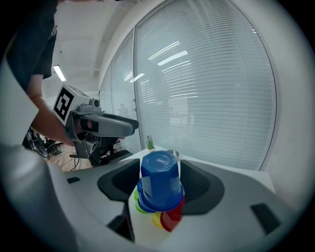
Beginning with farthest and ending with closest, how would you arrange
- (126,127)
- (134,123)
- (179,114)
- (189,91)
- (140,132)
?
(140,132)
(179,114)
(189,91)
(134,123)
(126,127)

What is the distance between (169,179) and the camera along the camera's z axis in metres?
0.072

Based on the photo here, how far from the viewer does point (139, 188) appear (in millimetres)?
118

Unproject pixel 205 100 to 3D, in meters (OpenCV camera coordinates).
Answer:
(0.262, -0.127, 0.365)

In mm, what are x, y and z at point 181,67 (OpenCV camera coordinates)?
(147, -361, 399)

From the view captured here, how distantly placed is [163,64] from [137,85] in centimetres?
36.2

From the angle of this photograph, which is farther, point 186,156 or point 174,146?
point 174,146

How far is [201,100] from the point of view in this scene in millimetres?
382

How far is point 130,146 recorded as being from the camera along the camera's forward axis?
1146mm

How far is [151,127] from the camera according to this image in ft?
2.339

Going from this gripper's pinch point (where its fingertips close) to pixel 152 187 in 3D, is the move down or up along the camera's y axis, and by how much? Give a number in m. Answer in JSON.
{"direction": "down", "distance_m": 0.023}

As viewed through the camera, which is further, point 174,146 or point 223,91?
point 174,146

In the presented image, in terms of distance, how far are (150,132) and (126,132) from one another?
0.616 metres

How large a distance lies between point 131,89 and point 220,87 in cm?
82.6

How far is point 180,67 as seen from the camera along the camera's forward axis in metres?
0.402

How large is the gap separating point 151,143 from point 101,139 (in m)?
0.350

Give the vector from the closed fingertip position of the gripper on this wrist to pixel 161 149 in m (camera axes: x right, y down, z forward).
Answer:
(0.028, 0.146, 0.452)

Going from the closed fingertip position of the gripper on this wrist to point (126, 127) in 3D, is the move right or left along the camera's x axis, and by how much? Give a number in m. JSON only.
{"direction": "left", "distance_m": 0.047}

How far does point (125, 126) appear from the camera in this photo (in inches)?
4.62

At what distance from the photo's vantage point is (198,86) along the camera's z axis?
1.208 ft

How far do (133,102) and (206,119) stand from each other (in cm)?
73.9

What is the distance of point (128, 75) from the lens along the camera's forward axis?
0.787 meters

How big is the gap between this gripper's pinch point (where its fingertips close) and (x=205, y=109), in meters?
0.404

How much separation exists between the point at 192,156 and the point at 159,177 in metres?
0.506

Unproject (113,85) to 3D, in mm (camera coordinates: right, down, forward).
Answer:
(-872, -745, 1213)

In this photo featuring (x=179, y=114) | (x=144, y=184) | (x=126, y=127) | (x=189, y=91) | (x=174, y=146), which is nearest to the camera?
(x=144, y=184)

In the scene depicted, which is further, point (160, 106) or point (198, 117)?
point (160, 106)
